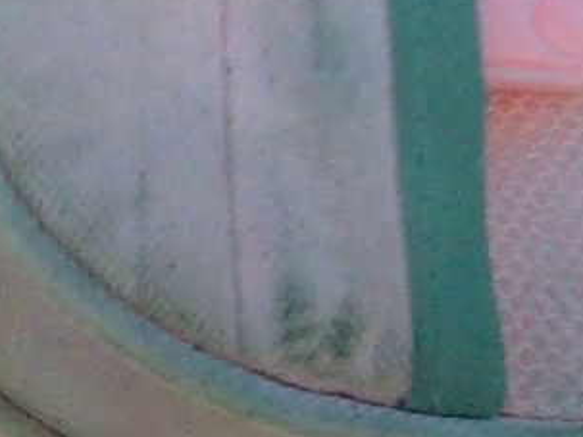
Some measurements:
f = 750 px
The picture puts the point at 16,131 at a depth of 73 millimeters.
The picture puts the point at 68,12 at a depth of 72 millimeters.
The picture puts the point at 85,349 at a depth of 79 millimeters.
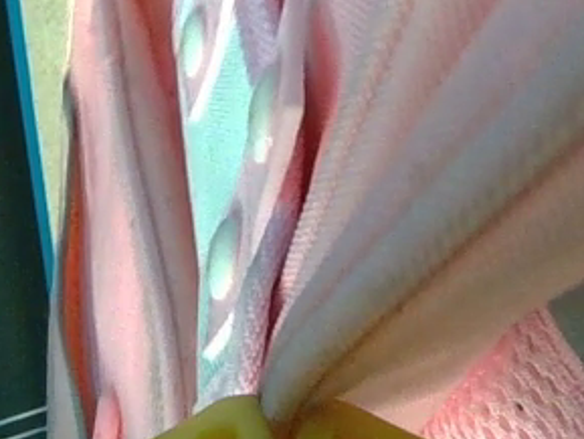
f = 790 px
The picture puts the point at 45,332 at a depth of 744 millimeters.
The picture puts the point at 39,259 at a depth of 733 millimeters.
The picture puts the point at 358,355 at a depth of 84 millimeters.
